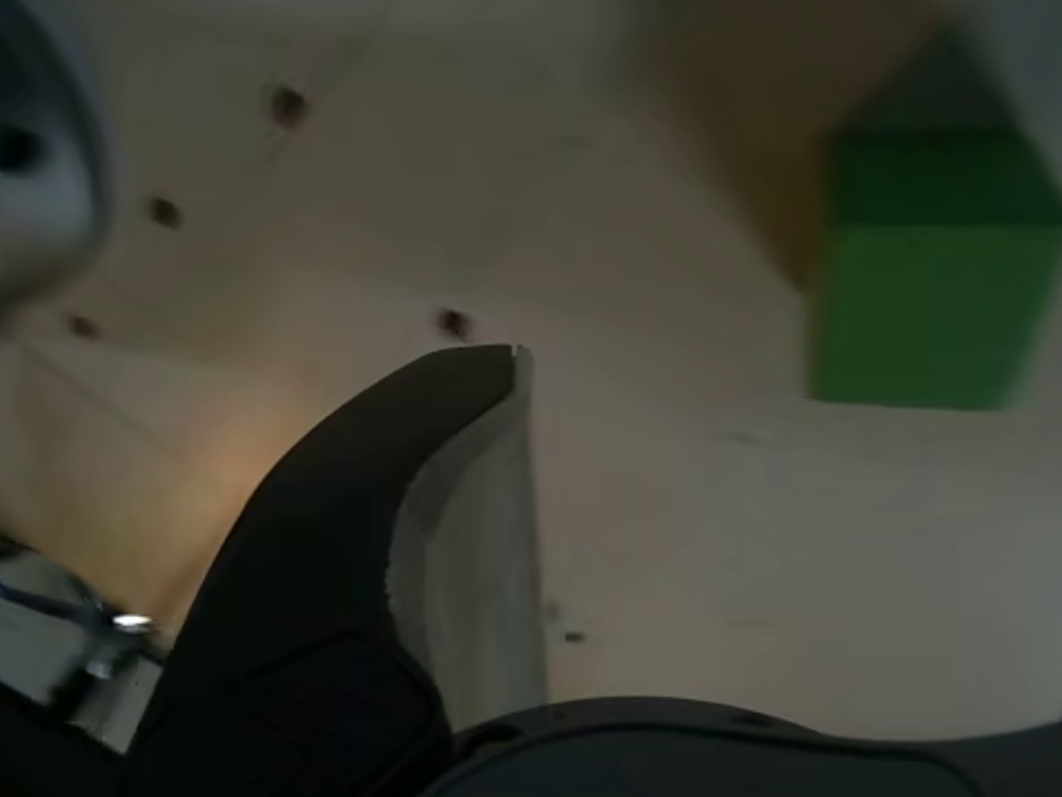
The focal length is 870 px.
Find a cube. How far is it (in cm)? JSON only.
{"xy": [938, 270], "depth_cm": 15.2}
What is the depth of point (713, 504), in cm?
25.5
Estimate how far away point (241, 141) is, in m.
0.211
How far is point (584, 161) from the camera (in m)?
0.195
